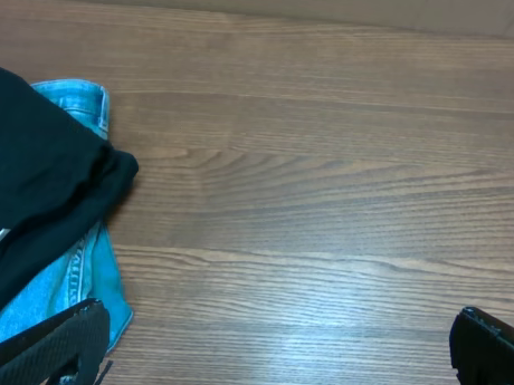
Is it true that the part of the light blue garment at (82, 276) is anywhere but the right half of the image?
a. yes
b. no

a

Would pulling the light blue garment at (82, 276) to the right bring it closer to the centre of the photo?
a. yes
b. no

a

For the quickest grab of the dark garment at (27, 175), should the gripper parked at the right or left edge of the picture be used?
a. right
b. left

b

